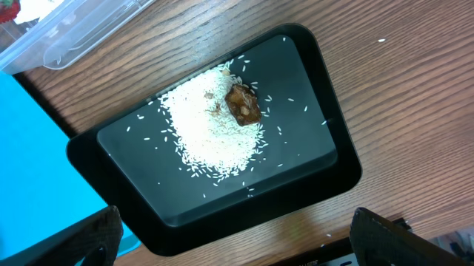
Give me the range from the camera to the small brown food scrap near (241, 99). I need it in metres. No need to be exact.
0.24 m
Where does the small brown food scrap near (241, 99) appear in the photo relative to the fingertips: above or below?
above
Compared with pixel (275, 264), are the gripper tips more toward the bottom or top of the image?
top
